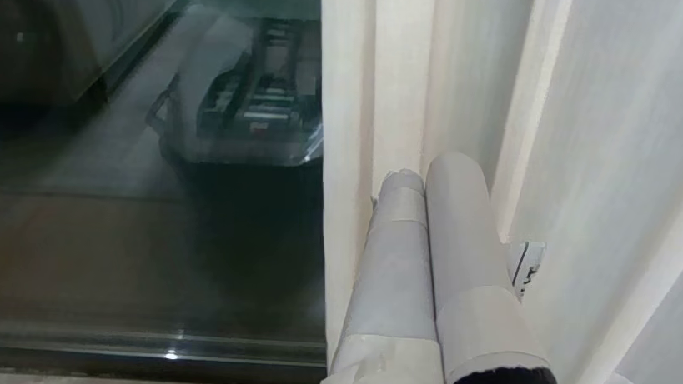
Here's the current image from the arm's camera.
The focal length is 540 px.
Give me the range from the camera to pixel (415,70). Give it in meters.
0.397 m
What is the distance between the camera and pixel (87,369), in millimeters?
1070 mm
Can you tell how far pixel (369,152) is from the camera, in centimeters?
44.7 cm
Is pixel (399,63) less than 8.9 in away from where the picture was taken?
No
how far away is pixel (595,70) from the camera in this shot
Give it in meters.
0.502 m
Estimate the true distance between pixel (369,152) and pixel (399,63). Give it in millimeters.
84 mm
